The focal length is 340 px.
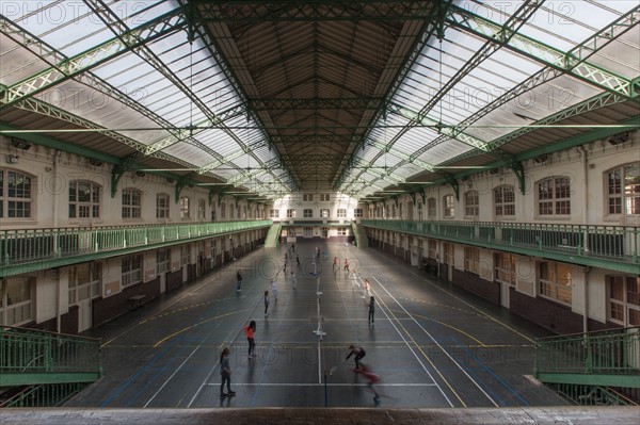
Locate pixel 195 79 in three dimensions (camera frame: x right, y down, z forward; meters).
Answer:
(-5.18, -5.56, 14.36)

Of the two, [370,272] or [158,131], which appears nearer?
[158,131]

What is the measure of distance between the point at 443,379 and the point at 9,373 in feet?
38.2

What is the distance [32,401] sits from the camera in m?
9.62

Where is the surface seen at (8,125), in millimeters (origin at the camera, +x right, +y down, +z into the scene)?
(-10676, -2993, 11789)

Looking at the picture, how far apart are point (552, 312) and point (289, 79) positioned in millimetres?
16969

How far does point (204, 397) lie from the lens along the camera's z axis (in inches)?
394

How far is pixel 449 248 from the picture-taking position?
2875cm

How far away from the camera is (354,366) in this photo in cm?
1199

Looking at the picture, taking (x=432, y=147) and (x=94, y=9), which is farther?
(x=432, y=147)

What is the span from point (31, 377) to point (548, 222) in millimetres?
20017

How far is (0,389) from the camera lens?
9.71 m

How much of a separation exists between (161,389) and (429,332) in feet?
36.3

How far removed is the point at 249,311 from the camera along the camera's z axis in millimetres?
19219

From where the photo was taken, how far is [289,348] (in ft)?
44.7

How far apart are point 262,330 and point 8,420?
47.0 feet

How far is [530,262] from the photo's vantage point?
17.6 metres

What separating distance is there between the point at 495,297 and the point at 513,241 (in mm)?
6504

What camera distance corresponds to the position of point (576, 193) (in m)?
14.6

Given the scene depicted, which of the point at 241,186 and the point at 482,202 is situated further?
the point at 241,186

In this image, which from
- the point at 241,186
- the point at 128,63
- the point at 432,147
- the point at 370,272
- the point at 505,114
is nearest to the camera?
the point at 128,63

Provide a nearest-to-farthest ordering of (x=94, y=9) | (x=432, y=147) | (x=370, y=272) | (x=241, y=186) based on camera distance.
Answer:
(x=94, y=9) → (x=432, y=147) → (x=370, y=272) → (x=241, y=186)

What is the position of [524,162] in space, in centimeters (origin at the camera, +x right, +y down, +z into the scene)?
(1098, -269, 1852)
